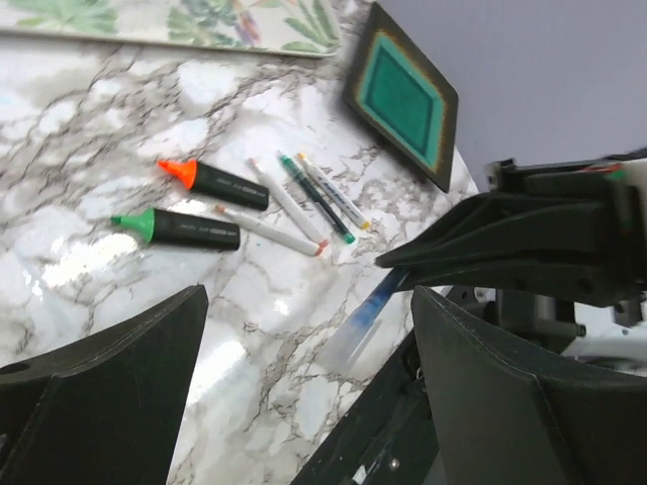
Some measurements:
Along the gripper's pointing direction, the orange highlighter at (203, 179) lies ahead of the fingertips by 17 centimetres.
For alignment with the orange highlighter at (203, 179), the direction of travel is left.
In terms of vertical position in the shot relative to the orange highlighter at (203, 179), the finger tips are further down.
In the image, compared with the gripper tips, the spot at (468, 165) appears higher.
